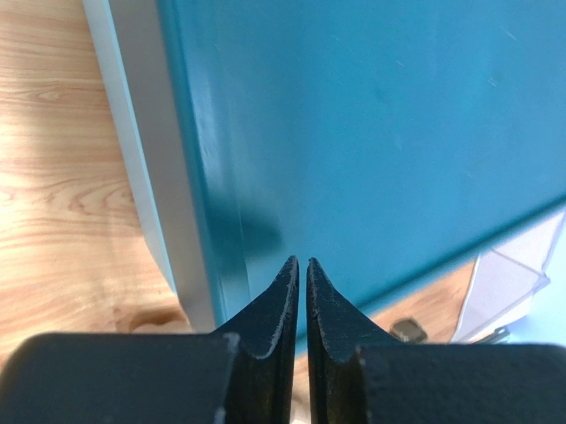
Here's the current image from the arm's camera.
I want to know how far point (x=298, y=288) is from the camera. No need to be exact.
11 centimetres or so.
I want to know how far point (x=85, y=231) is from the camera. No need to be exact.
27 centimetres or so.
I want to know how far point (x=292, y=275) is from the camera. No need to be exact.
12 centimetres or so.
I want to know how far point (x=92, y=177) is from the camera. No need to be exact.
26 centimetres or so.
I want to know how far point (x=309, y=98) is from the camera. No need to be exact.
14 centimetres or so.
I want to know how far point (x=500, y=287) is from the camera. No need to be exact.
68 centimetres or so.
